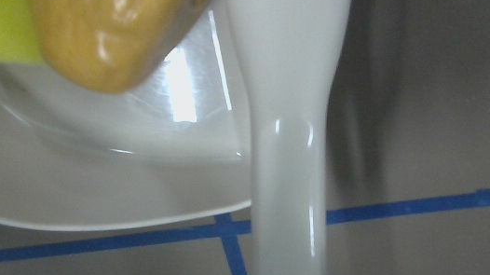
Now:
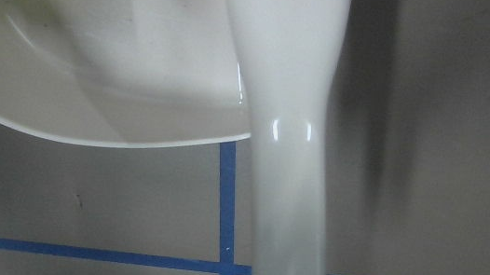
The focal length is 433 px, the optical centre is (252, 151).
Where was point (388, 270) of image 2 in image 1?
[415, 186]
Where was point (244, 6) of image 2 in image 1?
moved
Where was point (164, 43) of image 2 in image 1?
out of view
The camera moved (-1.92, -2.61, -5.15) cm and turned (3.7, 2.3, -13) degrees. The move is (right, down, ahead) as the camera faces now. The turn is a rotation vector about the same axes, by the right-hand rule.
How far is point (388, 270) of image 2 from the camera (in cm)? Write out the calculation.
Match in image 1: (415, 186)
Lens distortion: small
With the camera's turn undone = (415, 186) rotated by (-3.7, -2.3, 13) degrees = (382, 247)
Shift in y = 247 - 270 = -23 px
Pixels from centre = 247 - 151 = 96 px
Depth = (focal length · move down - pixels from centre · move ahead) / shift = (433 · (-2.61) - 96 · (-5.15)) / (-23) = (-1130.13 - (-494.4)) / (-23) = -635.73 / (-23) = 27.6 cm
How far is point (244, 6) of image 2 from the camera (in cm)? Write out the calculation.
Match in image 1: it moved, so can't triangulate
Depth ≈ 12.8 cm
